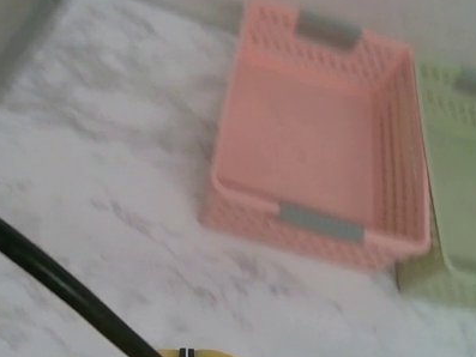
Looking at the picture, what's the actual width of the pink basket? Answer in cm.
roughly 22.3 centimetres
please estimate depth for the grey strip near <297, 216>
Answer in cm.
Roughly 40.6 centimetres.
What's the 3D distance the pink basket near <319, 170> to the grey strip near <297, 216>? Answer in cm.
That's roughly 15.8 centimetres.
